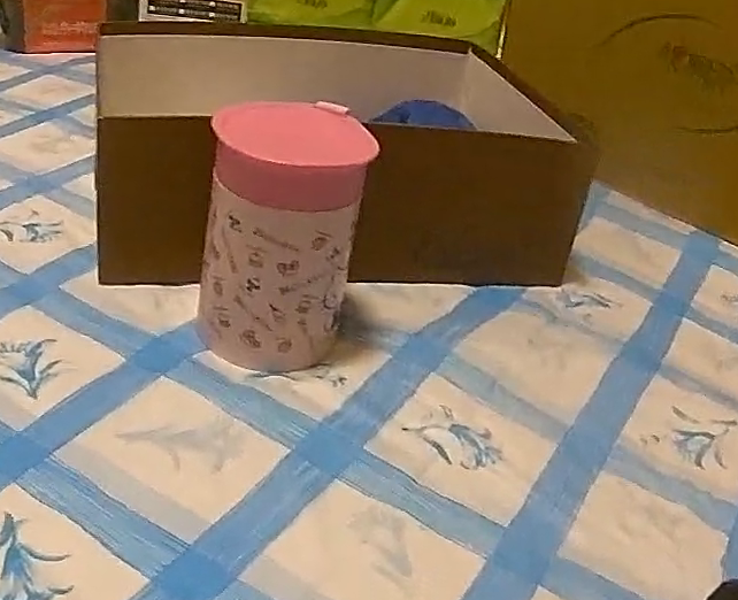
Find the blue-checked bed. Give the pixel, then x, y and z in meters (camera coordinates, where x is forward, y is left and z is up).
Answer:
(132,462), at (0.400, 0.114, -0.078)

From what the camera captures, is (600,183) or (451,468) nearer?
(451,468)

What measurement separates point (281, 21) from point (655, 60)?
367 mm

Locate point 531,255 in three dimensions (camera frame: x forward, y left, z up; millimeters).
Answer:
(602, -115, 33)

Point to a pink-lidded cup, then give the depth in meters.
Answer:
(287,238), 0.445 meters

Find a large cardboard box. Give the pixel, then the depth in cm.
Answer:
[719,48], 69.4 cm

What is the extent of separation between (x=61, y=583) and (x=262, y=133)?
0.810 ft

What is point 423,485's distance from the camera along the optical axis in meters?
0.422

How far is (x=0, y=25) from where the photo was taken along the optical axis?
0.940 meters

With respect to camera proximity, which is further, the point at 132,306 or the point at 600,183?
the point at 600,183

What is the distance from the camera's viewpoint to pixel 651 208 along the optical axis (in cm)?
79.0

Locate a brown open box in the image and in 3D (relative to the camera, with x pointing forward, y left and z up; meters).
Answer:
(460, 215), at (0.568, -0.061, 0.057)

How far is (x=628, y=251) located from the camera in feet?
2.282

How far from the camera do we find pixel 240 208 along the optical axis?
1.446 feet

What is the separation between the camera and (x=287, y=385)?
47.1 centimetres

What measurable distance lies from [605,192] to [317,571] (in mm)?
540

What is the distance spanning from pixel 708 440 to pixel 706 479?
0.124 feet

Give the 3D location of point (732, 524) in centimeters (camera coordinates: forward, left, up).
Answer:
(43.8, -20.7, -11.6)

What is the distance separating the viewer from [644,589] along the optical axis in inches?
15.24

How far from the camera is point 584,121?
2.614 feet

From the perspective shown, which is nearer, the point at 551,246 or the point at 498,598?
the point at 498,598
